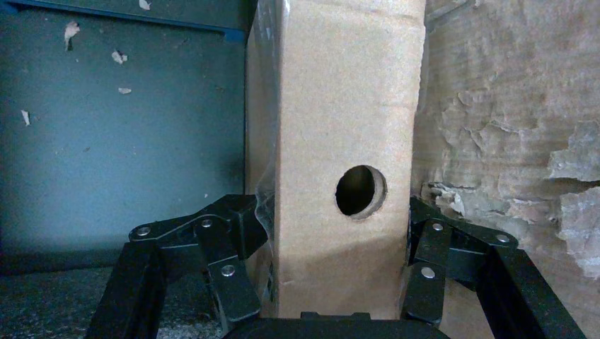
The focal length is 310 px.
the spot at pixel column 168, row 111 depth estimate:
10.2 inches.
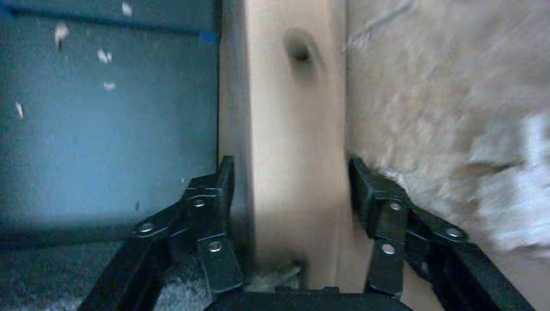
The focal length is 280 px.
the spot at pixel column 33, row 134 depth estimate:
7.9 inches.
